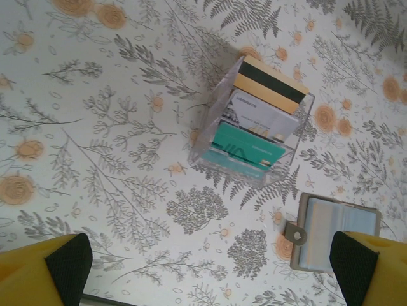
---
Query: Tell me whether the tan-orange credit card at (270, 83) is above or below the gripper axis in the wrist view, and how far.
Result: The tan-orange credit card at (270, 83) is 0.9 inches up.
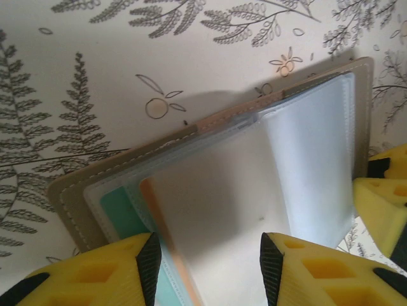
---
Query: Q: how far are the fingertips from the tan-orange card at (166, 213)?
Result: Around 0.8 inches to the tan-orange card at (166, 213).
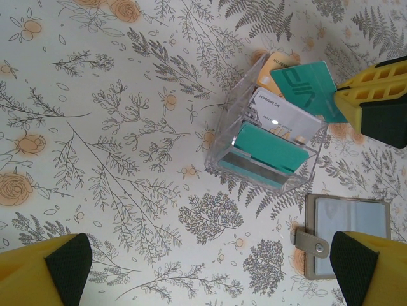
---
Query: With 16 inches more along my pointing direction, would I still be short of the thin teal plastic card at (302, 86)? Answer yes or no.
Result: no
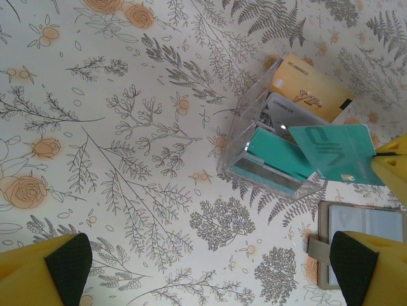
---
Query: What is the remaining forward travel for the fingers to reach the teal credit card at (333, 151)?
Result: 4.3 inches.
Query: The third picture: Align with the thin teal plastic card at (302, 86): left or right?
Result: The thin teal plastic card at (302, 86)? right.
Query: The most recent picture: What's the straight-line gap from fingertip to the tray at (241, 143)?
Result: About 6.1 inches straight-line.
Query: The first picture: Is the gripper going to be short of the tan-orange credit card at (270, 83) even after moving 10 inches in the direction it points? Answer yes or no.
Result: no
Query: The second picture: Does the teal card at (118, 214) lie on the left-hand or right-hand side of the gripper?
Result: Left, judging by the image.
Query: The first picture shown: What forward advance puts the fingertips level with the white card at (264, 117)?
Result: 7.6 inches ahead.
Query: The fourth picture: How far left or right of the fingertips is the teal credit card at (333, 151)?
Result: Close to 4.0 inches right.
